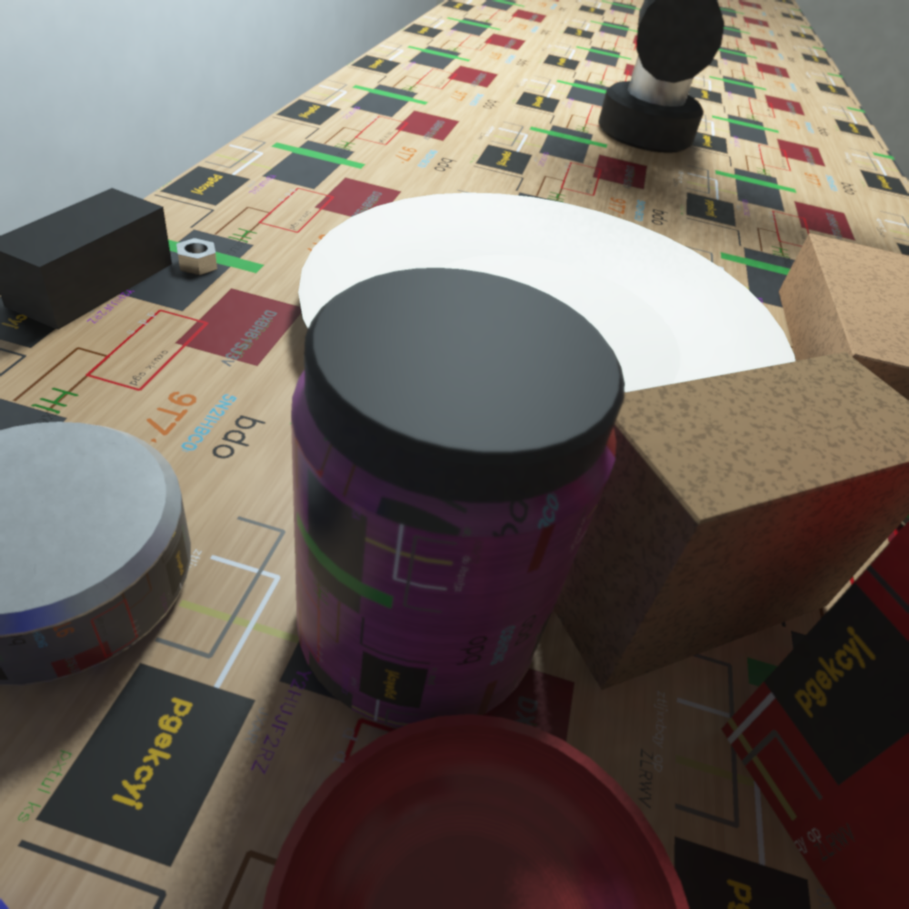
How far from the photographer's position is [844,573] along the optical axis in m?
0.251

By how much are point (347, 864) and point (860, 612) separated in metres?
0.143

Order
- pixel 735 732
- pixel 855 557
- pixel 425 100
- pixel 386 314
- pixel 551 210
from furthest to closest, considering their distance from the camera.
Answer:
pixel 425 100 > pixel 551 210 > pixel 855 557 > pixel 735 732 > pixel 386 314

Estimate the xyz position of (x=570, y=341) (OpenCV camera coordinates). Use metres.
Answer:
(0.028, -0.028, 0.169)

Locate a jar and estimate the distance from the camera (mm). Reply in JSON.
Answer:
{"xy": [442, 484], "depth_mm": 140}

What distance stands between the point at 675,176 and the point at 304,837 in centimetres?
58.2

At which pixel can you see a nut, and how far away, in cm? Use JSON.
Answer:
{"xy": [196, 256], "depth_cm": 37.3}

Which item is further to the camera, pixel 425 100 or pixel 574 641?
pixel 425 100

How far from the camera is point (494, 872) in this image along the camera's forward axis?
0.185m

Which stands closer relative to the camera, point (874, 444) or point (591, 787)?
point (591, 787)

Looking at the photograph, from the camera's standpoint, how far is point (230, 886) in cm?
17.8

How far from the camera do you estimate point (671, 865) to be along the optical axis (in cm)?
17.1

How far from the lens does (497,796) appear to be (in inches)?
7.63

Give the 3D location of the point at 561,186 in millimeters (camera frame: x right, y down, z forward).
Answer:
(83, -208, 540)

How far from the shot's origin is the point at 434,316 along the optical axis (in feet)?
0.552

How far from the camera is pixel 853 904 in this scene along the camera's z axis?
18.7cm

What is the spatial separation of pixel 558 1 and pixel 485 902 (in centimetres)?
121.3

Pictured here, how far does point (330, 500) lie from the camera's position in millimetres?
154

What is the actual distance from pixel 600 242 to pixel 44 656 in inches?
15.13
